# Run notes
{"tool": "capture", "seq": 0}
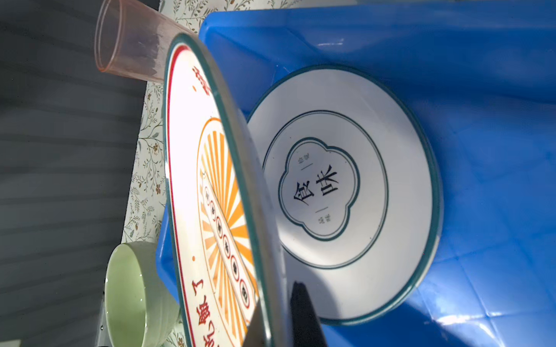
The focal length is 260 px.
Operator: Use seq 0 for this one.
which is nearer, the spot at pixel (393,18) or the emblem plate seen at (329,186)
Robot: spot at pixel (393,18)
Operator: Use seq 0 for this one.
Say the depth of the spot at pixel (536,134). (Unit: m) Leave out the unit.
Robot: 0.151
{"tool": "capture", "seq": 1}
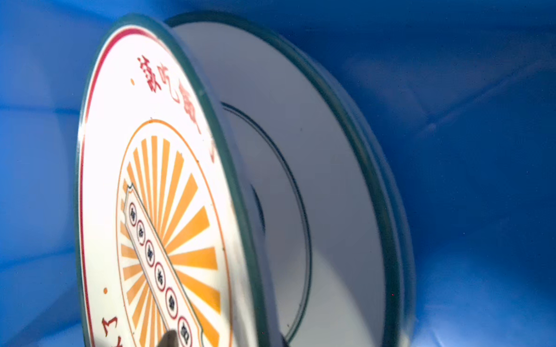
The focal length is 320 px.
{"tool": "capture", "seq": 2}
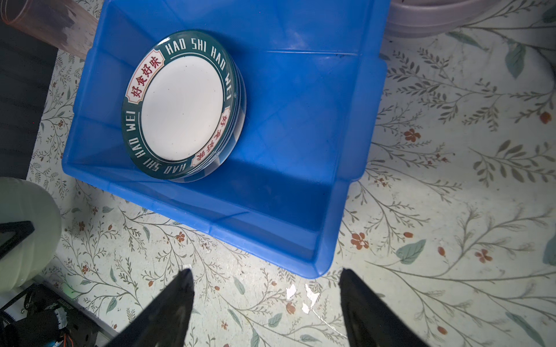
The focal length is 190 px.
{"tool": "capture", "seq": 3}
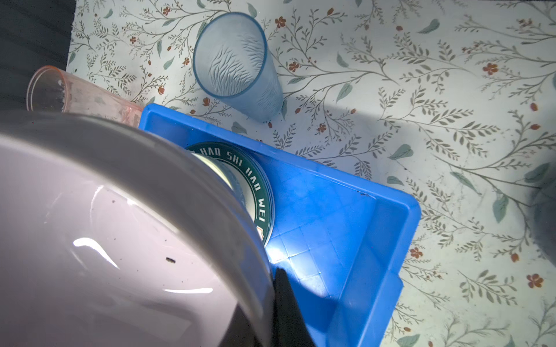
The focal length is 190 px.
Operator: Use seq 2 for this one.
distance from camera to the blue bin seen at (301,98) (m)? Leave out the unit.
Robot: 0.259
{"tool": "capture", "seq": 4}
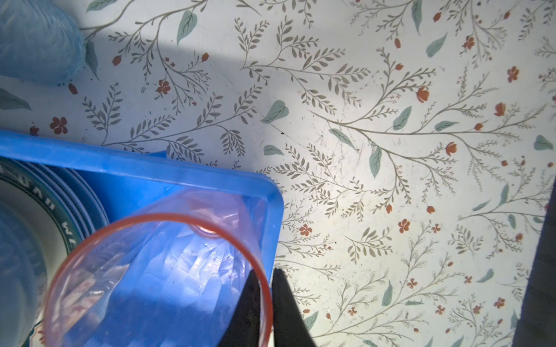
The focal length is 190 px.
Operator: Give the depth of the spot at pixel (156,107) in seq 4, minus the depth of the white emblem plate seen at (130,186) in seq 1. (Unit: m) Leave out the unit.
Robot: 0.049
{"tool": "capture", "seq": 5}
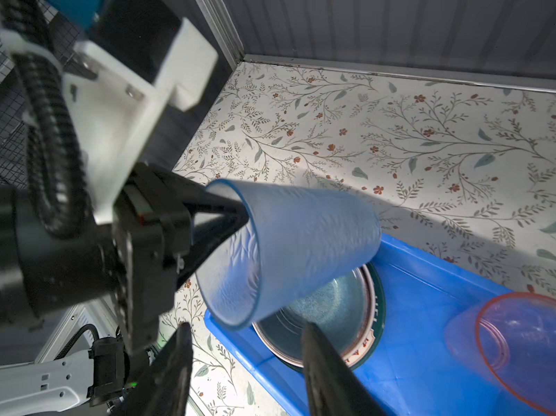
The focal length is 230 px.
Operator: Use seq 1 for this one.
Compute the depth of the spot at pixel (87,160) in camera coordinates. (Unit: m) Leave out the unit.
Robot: 0.173
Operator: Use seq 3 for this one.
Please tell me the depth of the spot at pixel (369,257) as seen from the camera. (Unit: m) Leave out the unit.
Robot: 0.245
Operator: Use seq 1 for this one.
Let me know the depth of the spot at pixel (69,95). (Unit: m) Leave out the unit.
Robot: 0.183
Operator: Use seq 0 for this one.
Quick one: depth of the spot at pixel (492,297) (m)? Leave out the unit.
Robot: 0.168
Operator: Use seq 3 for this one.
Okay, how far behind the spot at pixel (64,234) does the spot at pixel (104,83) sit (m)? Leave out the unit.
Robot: 0.319
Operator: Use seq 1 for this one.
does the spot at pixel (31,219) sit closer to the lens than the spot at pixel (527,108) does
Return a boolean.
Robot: False
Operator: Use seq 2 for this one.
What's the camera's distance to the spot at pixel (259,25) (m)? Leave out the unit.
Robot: 0.238
